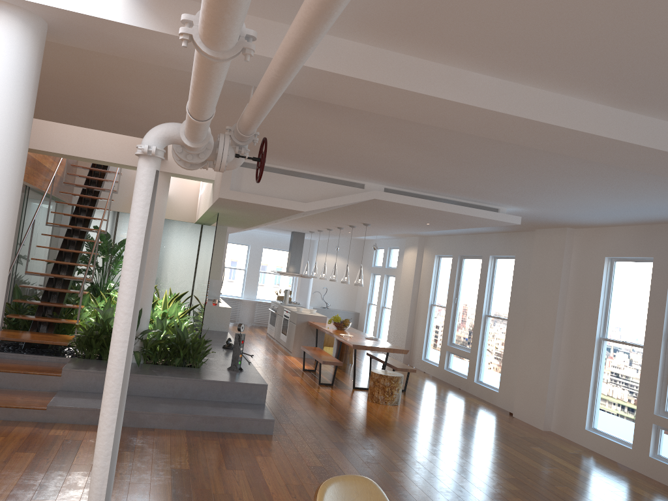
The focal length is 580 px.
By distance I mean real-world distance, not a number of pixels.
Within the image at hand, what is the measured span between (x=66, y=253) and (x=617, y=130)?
712 centimetres

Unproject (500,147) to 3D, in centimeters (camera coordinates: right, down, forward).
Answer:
(117, -72, 405)

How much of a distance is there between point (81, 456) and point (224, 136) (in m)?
2.92

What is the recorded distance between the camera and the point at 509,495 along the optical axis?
4.94m

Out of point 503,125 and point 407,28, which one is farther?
point 503,125

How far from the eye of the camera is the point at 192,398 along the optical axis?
613cm

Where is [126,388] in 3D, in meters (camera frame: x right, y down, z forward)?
(-1.01, 0.67, 2.81)

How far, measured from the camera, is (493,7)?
7.50 feet

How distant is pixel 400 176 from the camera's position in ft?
18.6

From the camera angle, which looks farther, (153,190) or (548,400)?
(548,400)

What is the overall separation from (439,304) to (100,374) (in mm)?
7147

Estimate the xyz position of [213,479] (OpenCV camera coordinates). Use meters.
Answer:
(-0.91, 1.74, 4.39)

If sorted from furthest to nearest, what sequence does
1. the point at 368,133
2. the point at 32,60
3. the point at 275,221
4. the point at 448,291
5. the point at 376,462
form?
the point at 448,291 > the point at 275,221 > the point at 376,462 > the point at 368,133 > the point at 32,60

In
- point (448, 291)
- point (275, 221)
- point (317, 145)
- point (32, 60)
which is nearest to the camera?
point (32, 60)

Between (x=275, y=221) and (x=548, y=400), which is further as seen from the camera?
(x=275, y=221)

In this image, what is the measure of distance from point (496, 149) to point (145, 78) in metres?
2.41

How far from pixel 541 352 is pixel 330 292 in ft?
27.7

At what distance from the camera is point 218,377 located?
6386mm

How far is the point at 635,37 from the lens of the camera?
237 cm

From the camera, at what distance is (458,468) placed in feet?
18.1

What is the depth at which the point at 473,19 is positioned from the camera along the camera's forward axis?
2413 mm

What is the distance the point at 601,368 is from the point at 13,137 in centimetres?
679

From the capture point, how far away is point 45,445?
464 centimetres
